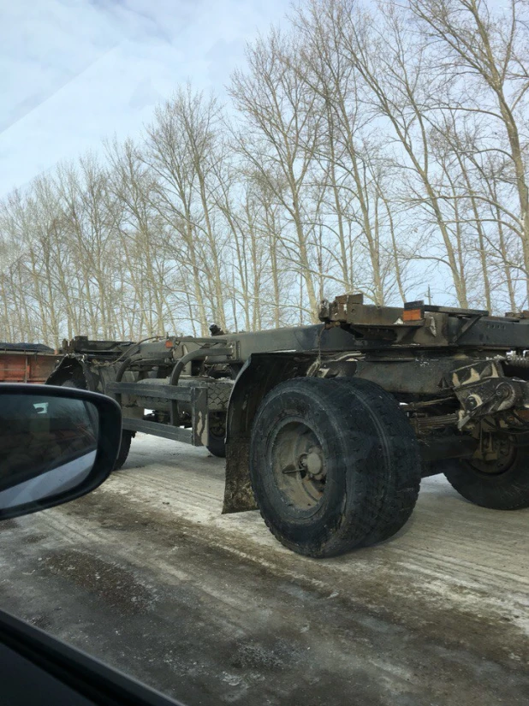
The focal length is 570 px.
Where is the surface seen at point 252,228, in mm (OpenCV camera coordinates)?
(-524, -5276, 24234)

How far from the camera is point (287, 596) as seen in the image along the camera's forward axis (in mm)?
3146

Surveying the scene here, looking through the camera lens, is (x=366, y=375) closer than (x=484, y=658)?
No

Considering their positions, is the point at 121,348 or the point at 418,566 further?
the point at 121,348

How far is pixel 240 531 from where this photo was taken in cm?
444

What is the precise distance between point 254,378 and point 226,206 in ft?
70.3

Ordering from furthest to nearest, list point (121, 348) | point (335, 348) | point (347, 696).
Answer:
point (121, 348), point (335, 348), point (347, 696)

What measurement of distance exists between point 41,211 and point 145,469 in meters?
33.6

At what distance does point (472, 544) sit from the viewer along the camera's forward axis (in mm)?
4016

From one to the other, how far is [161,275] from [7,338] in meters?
20.1

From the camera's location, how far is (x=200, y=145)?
24.7m

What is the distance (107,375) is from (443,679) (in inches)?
218

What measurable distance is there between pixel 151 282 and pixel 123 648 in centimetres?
2791

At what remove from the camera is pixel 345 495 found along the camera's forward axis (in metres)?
3.45

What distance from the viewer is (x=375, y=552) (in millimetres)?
3908

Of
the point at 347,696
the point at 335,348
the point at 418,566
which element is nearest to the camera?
the point at 347,696

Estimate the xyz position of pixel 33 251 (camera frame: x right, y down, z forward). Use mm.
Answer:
(-15220, -6721, 37875)

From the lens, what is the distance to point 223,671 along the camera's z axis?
7.80 ft

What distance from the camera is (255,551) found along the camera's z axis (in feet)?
12.9

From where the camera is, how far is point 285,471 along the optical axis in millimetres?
3984

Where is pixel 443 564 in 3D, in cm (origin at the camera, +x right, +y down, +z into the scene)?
(113, 134, 362)

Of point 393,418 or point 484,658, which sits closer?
point 484,658

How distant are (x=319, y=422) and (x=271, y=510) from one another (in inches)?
31.0
